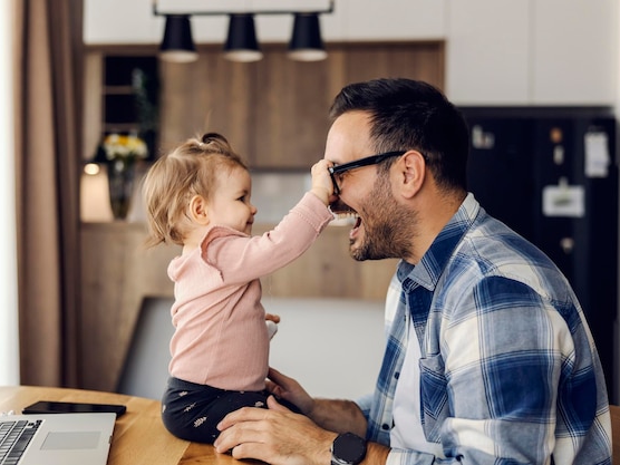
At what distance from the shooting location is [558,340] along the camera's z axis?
1121mm

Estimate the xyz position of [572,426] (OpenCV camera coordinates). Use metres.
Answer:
(0.39, 0.29, 1.17)

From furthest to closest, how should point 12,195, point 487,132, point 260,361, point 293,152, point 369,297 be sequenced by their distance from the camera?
1. point 293,152
2. point 487,132
3. point 369,297
4. point 12,195
5. point 260,361

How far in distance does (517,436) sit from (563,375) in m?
0.14

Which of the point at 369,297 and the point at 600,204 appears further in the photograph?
the point at 600,204

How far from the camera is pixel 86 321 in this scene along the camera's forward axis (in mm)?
3685

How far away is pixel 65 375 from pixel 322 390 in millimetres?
1167

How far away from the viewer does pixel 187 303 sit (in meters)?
1.41

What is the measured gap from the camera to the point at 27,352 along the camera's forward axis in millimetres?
3120

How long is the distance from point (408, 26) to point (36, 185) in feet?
8.53

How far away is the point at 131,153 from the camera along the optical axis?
156 inches

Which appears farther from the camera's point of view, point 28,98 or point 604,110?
point 604,110

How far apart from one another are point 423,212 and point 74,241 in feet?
7.66

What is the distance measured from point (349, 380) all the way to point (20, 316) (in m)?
1.50

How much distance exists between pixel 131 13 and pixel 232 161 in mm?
3771

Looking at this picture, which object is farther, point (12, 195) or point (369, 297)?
point (369, 297)

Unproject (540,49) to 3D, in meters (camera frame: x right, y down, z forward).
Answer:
(1.37, -1.09, 4.68)

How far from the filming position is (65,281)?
3308 mm

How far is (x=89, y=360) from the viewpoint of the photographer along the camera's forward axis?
3.67 meters

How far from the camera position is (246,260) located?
1.39 m

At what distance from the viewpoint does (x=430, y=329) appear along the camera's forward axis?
1234mm

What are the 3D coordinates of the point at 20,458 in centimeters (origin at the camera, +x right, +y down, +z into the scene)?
(-43, 34, 117)

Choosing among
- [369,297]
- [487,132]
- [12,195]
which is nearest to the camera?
[12,195]
